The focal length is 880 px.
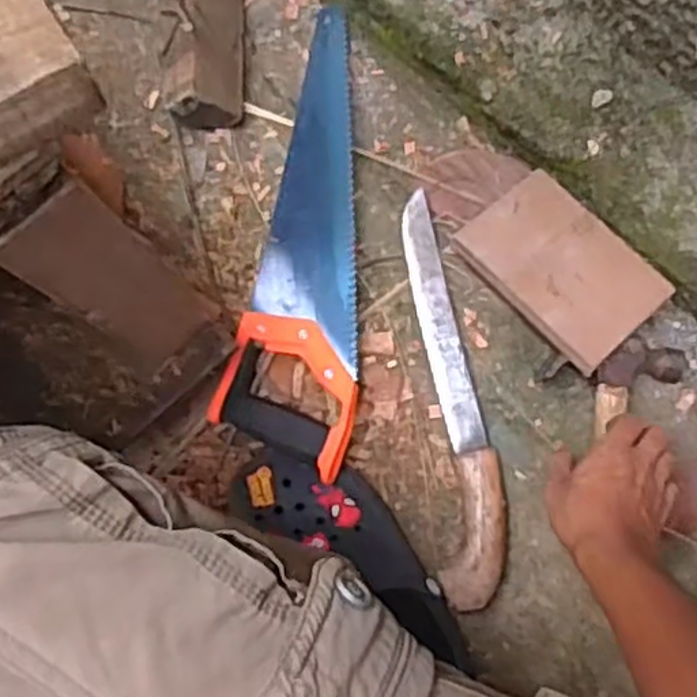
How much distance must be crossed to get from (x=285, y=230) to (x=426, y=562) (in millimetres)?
316

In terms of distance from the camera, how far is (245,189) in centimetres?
80.5

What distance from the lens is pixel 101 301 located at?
511 mm

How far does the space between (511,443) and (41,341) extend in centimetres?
42.4

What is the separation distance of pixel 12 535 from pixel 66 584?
0.093 feet

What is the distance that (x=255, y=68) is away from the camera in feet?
2.74

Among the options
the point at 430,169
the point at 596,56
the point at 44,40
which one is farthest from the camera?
the point at 430,169

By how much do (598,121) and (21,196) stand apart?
523 millimetres

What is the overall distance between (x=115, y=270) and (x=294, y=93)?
15.31 inches

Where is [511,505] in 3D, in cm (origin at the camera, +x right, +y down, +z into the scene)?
(14.2, 13.7, 75.5)

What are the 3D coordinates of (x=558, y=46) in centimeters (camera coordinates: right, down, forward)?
(17.9, -25.6, 74.2)

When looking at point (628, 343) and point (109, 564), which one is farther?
point (628, 343)

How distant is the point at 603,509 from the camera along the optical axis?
0.61 meters

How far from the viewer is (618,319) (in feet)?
2.43

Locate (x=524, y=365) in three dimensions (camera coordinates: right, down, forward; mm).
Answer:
(157, 15, 772)

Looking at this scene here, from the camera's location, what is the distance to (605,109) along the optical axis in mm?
741

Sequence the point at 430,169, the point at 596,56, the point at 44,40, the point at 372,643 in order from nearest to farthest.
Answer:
the point at 44,40, the point at 372,643, the point at 596,56, the point at 430,169

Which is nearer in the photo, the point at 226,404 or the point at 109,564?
the point at 109,564

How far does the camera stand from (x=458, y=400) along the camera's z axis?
2.491ft

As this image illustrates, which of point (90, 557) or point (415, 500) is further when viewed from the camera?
point (415, 500)

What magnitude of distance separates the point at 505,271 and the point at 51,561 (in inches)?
19.80

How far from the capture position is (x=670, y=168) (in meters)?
0.73

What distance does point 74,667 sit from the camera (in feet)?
1.06
